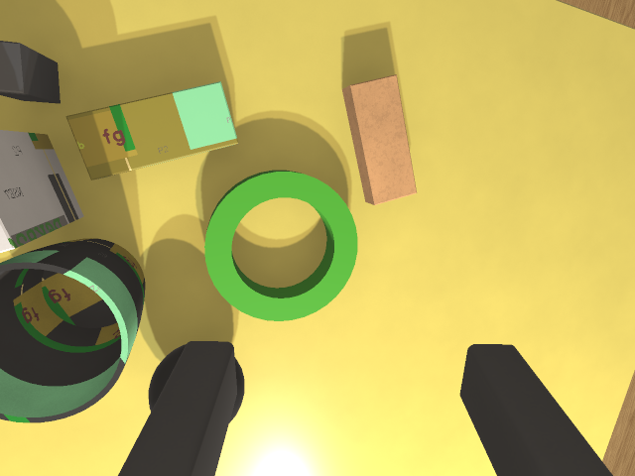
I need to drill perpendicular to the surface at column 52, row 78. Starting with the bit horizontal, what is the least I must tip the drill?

0 degrees

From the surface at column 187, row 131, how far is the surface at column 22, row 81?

87 millimeters

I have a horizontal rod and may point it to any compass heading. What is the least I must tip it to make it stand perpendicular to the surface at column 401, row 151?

90 degrees

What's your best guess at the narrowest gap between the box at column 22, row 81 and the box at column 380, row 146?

190 millimeters

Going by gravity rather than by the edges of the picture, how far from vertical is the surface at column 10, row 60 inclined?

90 degrees

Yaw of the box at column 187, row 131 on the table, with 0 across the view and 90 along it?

14 degrees

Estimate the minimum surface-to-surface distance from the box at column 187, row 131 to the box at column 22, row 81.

14 millimeters

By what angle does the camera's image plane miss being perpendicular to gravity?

18 degrees

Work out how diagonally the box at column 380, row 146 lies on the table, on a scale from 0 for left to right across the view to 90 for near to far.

76 degrees

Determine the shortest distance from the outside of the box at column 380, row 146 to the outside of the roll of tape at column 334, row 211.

20 millimeters

